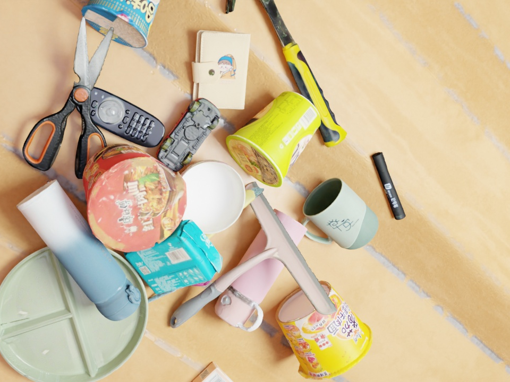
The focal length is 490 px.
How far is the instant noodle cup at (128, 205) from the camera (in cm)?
68.7
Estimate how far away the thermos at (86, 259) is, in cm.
69.0
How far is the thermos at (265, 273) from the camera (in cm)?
79.4
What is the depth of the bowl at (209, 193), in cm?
75.8
